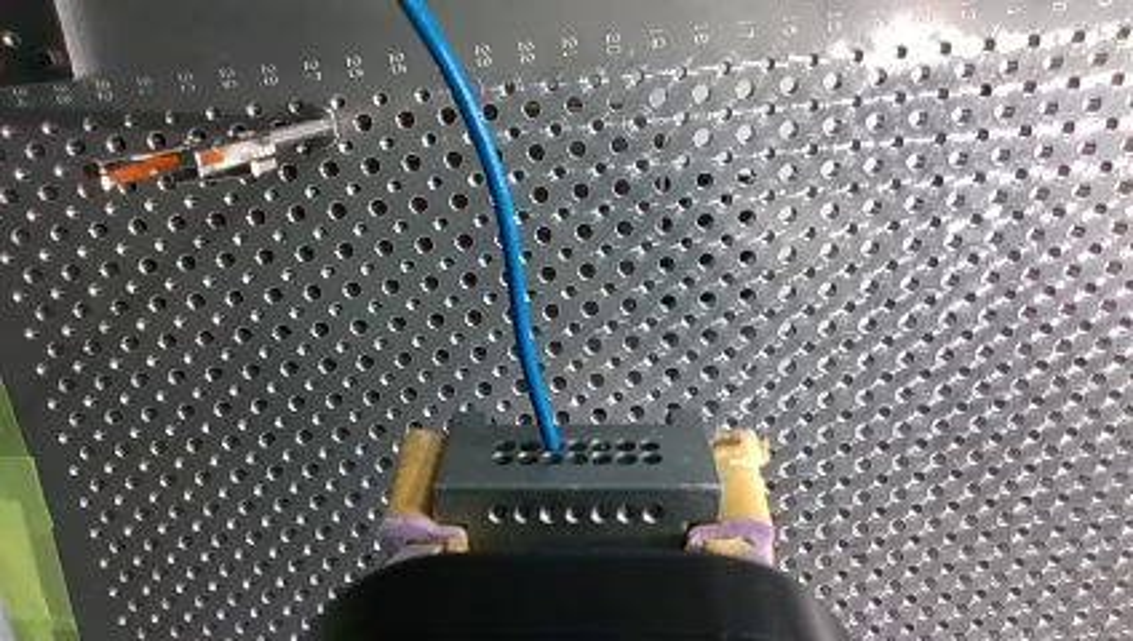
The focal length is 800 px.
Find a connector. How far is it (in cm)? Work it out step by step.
Location: (581, 498)
Edges: (428, 480), (720, 480)
Apparent size = 720 - 428 = 292 px
Actual size ~ 4.1 cm
Depth = focal length * actual size / apparent size = 800 * 4.1 / 292 = 11.2 cm
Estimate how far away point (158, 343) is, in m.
0.420
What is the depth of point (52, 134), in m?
0.386
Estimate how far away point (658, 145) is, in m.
0.387
